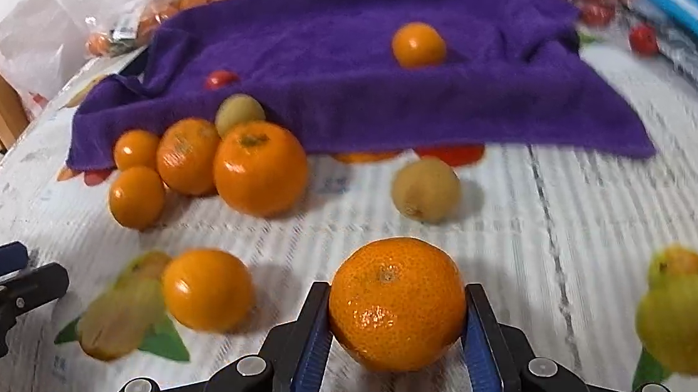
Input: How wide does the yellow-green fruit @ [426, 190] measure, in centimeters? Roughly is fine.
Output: 3 cm
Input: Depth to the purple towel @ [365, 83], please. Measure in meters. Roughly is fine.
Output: 0.18 m
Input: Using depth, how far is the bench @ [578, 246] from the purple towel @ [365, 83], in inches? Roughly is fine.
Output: 5 in
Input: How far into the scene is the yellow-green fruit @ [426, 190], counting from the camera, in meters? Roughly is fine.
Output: 0.15 m
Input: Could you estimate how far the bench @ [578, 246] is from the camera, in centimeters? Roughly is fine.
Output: 15 cm
